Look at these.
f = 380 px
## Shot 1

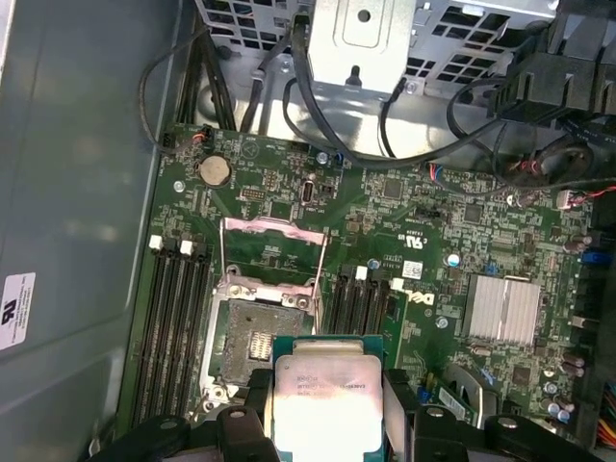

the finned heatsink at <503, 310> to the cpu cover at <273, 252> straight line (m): 0.16
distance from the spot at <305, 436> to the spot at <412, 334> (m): 0.13
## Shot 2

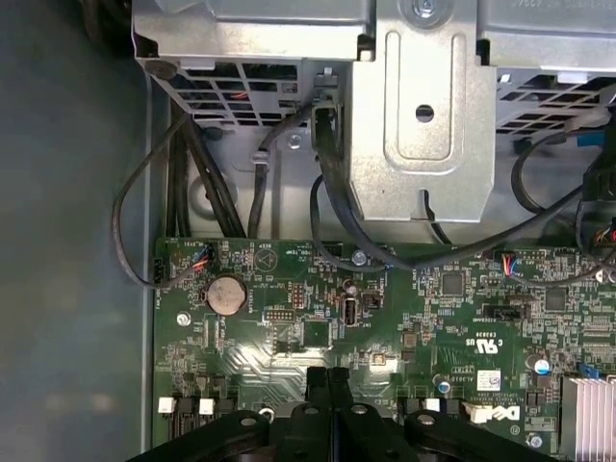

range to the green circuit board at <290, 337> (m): 0.21
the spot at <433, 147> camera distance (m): 0.13
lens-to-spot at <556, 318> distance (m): 0.21
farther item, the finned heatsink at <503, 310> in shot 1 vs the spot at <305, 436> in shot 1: finned heatsink at <503, 310> in shot 1
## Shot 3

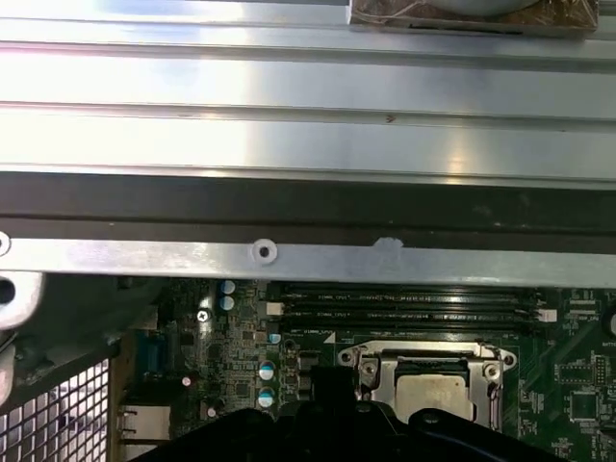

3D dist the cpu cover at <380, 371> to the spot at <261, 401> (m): 0.07
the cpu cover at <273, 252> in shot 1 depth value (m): 0.26
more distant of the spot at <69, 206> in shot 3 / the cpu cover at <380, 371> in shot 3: cpu cover at <380, 371> in shot 3
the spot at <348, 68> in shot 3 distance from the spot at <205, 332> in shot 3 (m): 0.19
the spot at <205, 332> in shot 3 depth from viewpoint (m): 0.22
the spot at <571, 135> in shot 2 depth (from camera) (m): 0.19
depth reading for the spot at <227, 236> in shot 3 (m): 0.07
